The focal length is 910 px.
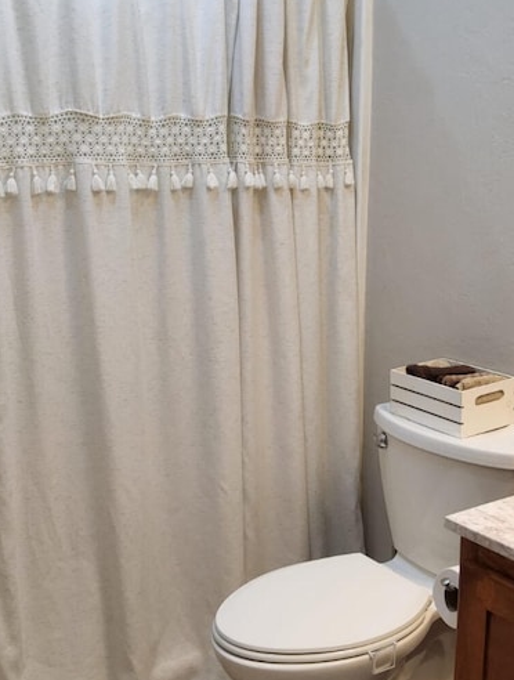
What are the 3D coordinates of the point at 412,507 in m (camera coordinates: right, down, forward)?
(0.35, 0.38, 2.02)

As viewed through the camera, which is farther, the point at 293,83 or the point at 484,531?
the point at 293,83

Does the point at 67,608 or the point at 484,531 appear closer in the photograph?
the point at 484,531

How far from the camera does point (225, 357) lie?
2.19 m

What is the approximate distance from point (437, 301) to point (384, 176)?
348 millimetres

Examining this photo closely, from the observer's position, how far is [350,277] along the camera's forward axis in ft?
7.65

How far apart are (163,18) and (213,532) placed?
1194 millimetres

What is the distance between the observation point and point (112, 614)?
2.16 meters

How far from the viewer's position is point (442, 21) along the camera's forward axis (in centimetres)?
205

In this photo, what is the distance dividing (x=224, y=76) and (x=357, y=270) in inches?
23.1

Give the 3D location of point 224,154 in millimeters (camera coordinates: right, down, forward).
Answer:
(-74, -424, 2135)

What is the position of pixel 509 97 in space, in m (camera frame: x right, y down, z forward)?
(0.52, -0.50, 1.91)

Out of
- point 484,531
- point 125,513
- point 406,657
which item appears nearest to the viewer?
point 484,531

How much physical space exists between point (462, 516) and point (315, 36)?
4.20 ft

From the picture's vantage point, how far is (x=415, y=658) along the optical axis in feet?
6.54

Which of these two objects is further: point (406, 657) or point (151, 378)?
point (151, 378)

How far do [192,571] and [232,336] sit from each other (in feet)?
1.97

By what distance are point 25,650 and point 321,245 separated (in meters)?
1.21

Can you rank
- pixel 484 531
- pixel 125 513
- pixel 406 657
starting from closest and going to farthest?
pixel 484 531 → pixel 406 657 → pixel 125 513

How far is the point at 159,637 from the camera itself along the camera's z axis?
225cm

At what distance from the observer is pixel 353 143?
91.4 inches

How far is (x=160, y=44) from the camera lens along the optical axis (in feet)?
6.68

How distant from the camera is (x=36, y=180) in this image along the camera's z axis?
194 cm
